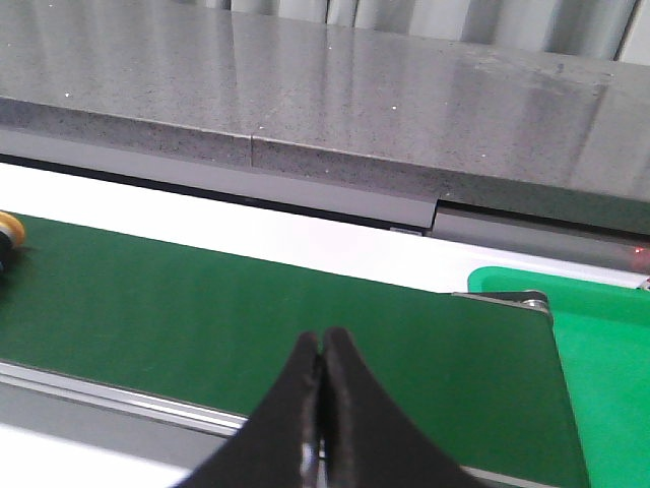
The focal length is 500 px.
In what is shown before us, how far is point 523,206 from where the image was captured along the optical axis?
54.7 cm

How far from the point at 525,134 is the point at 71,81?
23.16 inches

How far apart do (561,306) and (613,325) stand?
5.1cm

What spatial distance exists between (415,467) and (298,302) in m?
0.328

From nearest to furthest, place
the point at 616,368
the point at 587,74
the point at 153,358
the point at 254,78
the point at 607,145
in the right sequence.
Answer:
the point at 153,358 → the point at 616,368 → the point at 607,145 → the point at 254,78 → the point at 587,74

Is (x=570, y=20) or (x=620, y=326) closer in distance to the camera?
(x=620, y=326)

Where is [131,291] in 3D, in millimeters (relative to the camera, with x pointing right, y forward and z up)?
(-145, 383, -45)

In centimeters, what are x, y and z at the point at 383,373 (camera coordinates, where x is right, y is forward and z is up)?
(4.1, 33.6, -9.5)

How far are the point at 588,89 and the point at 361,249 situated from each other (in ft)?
1.777

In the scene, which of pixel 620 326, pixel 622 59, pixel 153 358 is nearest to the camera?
pixel 153 358

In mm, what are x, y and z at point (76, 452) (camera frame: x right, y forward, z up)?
(-167, 344, -150)

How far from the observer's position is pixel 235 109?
2.067ft

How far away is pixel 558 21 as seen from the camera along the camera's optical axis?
3.341 ft

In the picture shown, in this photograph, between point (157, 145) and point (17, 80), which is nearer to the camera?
point (157, 145)

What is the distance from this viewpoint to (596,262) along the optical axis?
57.9 centimetres

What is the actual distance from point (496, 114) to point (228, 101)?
0.367 m

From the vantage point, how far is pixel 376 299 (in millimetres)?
398

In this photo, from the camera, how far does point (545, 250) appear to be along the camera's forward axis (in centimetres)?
58.5

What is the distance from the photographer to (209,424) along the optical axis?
1.008 ft

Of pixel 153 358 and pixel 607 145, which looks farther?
pixel 607 145

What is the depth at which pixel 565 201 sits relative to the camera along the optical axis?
1.754ft

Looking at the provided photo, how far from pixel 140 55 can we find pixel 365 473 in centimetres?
82.0

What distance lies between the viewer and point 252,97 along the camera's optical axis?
673 millimetres
